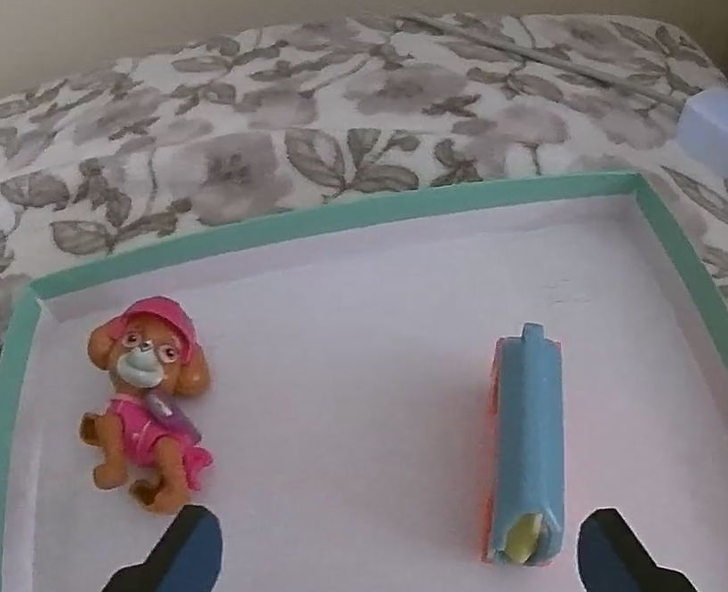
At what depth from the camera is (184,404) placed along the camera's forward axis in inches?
8.11

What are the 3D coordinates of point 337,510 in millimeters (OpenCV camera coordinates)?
(-10, 72, 174)

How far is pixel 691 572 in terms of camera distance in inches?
5.63

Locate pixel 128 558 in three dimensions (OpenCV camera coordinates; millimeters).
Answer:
(-88, 93, 170)

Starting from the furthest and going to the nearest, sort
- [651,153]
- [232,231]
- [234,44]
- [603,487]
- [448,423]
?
[234,44]
[651,153]
[232,231]
[448,423]
[603,487]

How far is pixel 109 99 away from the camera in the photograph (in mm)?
386

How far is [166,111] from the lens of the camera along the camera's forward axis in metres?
0.354

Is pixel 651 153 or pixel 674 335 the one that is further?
pixel 651 153

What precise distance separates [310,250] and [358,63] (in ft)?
0.611

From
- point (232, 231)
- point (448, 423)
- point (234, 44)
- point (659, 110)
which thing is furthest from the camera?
point (234, 44)

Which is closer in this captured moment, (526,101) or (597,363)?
(597,363)

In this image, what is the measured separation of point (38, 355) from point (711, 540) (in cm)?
28.9

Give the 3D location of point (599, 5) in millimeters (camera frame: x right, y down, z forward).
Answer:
(207, -272, 416)

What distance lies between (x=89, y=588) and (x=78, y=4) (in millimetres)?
490

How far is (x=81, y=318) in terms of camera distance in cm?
24.3

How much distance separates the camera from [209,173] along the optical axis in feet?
0.962

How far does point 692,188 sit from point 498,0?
26.7cm

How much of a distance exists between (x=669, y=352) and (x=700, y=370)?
1.5 centimetres

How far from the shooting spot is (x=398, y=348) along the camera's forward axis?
0.694 ft

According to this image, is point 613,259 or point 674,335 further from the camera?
point 613,259

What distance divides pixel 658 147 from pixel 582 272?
12.2 cm

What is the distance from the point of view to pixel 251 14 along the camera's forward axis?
0.437 metres

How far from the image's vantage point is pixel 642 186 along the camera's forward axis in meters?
0.221
